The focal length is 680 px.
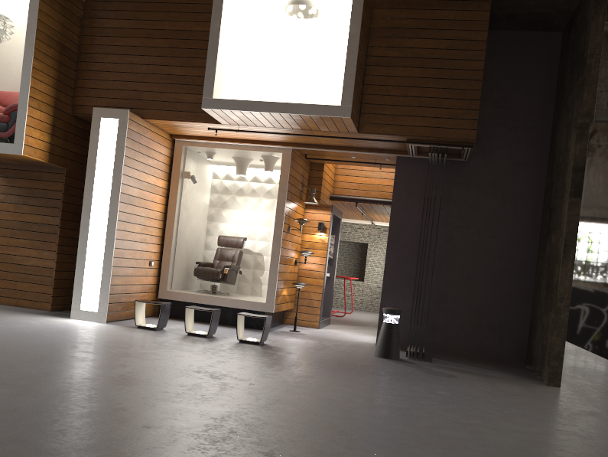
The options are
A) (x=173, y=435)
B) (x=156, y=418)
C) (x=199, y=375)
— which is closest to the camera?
(x=173, y=435)

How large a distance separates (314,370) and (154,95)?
510cm

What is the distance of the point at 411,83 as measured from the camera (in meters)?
9.53

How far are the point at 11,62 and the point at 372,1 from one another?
5720mm

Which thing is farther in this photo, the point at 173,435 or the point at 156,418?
the point at 156,418

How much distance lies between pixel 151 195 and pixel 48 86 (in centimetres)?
220

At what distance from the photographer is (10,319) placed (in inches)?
345

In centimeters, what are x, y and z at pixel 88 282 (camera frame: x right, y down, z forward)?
(-312, 77, 967)

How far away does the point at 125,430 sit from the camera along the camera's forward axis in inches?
160

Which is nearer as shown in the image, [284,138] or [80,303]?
[80,303]

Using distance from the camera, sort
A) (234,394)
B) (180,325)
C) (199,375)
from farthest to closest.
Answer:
(180,325) → (199,375) → (234,394)

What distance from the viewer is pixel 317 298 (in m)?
12.6

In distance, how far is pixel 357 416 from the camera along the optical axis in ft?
17.4

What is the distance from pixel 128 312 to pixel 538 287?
20.1 feet

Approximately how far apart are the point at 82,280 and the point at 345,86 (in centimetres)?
462

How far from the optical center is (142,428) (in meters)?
4.18

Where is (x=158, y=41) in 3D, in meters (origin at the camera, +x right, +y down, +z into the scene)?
(-2.18, -2.79, 10.26)

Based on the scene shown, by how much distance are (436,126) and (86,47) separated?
17.9ft

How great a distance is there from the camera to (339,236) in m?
13.9

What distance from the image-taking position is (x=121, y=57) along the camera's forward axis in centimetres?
1036

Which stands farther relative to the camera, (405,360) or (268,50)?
(268,50)

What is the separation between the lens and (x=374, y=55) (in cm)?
965

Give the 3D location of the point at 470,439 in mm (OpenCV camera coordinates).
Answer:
(1230, 1552, 4968)
